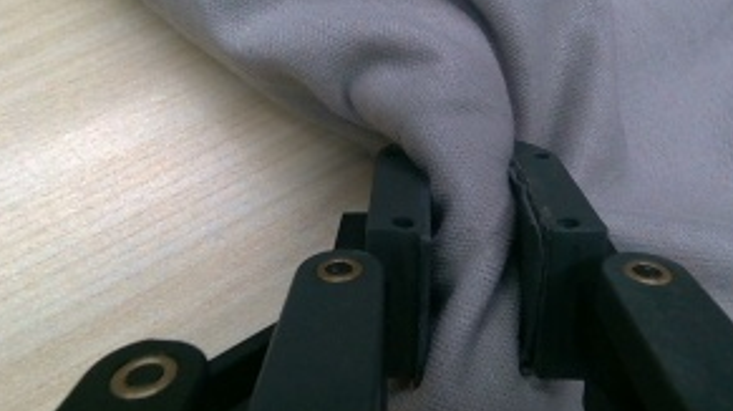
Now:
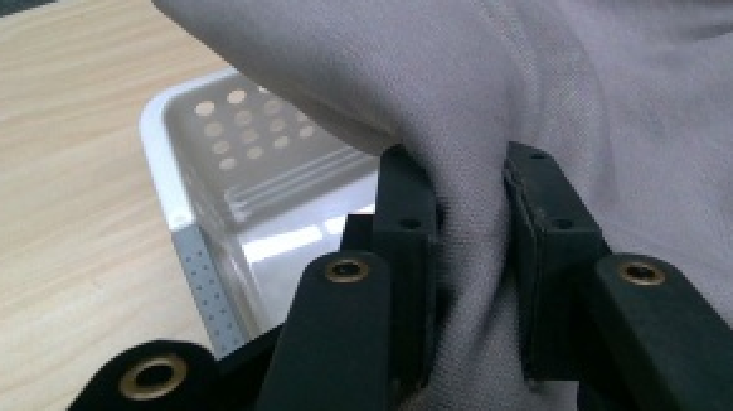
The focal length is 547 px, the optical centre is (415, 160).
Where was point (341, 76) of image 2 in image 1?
moved
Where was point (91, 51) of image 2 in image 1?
out of view
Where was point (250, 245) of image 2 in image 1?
out of view
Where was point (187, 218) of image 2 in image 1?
out of view
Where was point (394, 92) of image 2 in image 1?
moved
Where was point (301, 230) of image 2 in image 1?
out of view
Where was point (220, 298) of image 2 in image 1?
out of view
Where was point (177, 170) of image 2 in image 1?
out of view
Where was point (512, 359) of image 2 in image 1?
moved
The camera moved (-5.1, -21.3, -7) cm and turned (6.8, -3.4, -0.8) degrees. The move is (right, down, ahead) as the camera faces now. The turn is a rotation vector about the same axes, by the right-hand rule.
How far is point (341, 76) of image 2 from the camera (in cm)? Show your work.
Match in image 1: it moved, so can't triangulate
Depth by eye ≈ 9.4 cm
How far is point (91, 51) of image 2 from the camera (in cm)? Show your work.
Match in image 1: out of view, so can't triangulate
Depth by eye ≈ 34.4 cm
